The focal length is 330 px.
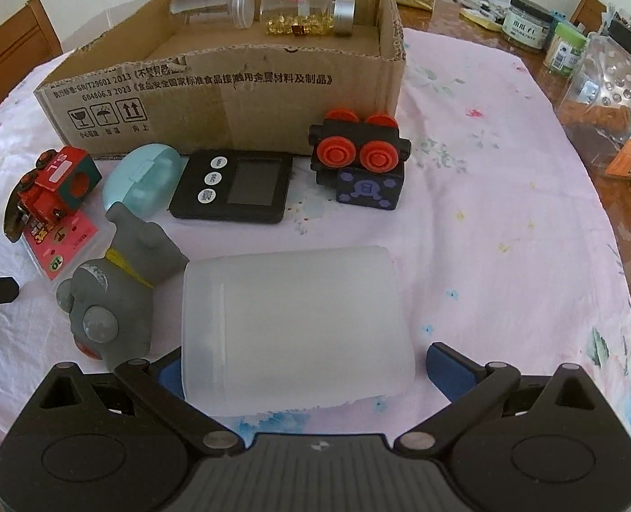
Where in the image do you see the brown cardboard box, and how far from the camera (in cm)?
(224, 80), 15.7 cm

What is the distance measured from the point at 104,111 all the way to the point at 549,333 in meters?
0.31

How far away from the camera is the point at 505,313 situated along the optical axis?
0.16 meters

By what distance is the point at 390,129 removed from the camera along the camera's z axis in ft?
0.54

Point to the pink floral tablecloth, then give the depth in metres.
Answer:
(488, 237), 0.181 metres

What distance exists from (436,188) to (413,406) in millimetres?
132

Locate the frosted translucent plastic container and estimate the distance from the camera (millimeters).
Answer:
[295, 329], 114 millimeters

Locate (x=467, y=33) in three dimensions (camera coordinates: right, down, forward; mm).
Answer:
(214, -320, 363)

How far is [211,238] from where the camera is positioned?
0.585 ft

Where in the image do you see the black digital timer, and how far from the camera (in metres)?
(235, 185), 0.187 metres

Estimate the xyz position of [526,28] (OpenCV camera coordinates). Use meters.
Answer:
(0.305, -0.336, 0.328)

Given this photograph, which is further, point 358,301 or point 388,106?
point 388,106

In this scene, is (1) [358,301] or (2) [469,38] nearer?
(1) [358,301]

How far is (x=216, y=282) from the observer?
0.423 ft

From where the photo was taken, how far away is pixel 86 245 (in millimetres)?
166

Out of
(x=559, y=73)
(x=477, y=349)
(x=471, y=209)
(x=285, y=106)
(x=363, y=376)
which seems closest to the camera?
(x=363, y=376)

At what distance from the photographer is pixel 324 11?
0.26 metres

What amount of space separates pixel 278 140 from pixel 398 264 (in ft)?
0.33

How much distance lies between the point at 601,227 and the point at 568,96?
0.16 metres

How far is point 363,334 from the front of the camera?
4.52 inches

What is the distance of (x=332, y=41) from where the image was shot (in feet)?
0.92

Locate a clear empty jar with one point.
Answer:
[215,4]
